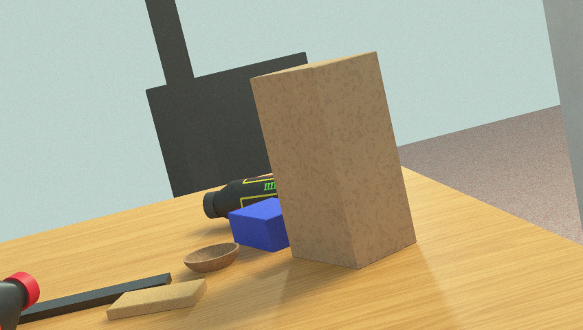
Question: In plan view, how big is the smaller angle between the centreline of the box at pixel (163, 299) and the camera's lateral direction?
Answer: 9°

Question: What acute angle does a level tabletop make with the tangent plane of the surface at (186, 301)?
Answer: 89°

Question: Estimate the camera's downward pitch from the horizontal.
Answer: 9°

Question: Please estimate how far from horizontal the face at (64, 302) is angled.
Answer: 1°

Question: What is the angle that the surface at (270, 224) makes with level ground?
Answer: 90°

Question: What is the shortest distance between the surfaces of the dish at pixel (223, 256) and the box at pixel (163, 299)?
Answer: 3.6 cm

